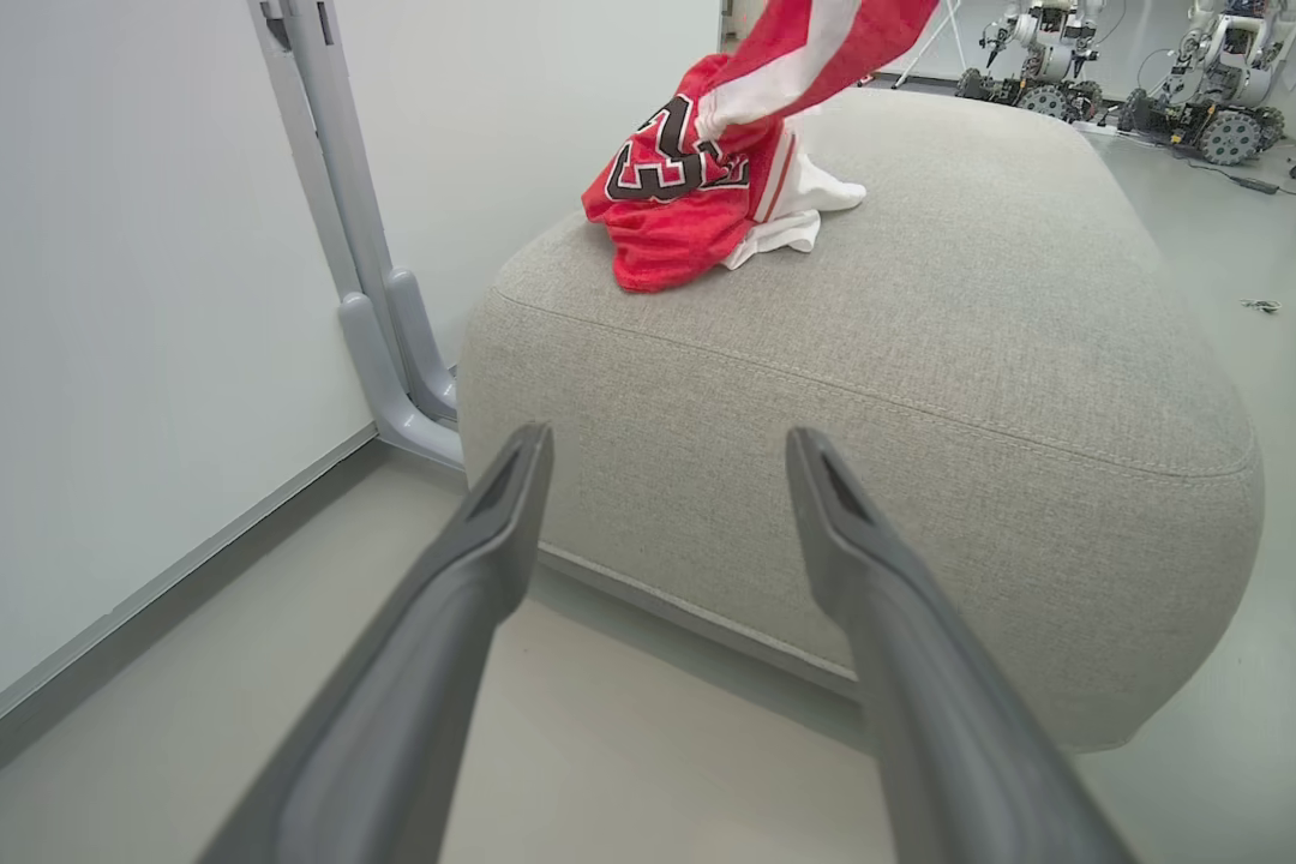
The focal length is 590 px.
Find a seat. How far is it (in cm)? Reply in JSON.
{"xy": [939, 347], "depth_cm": 35.2}
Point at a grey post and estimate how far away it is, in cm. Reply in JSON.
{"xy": [361, 263], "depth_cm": 63.5}
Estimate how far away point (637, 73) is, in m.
1.027
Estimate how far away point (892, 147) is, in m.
0.665
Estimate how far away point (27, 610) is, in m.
0.426
